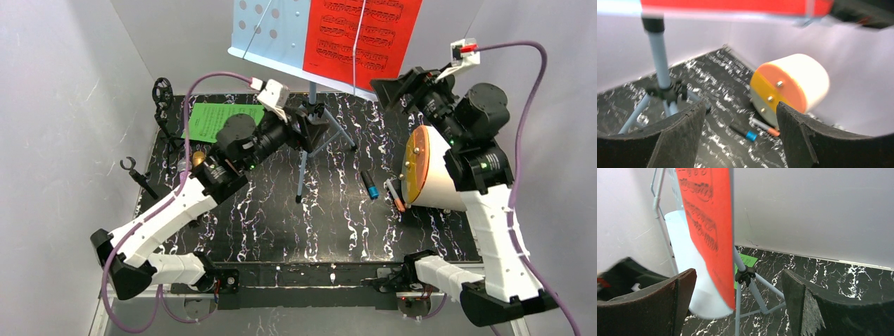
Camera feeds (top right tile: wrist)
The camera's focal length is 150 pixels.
Query: How far off is the grey-blue tripod pole at (660, 59) from whoever took this picture?
Result: 23 centimetres
Query: Is pixel (833, 26) set back farther from the camera than pixel (704, 50)? Answer yes or no.
Result: No
Query: does pixel (770, 31) exceed 33 centimetres in distance from the camera
Answer yes or no.
Result: Yes
Query: does pixel (665, 137) sit further than 4 centimetres away from the lens
Answer yes or no.
Result: Yes
Query: Please tell me the depth of pixel (761, 94) as seen from the camera.
Result: 57 centimetres
Query: Given 90 centimetres, is pixel (764, 100) nearer the camera than that? Answer yes or no.
Result: Yes
Query: How far from the grey-blue tripod pole at (660, 59) is pixel (833, 26)?
Result: 57 centimetres
Query: Pixel (764, 100) and pixel (796, 120): distance?
Result: 47 centimetres
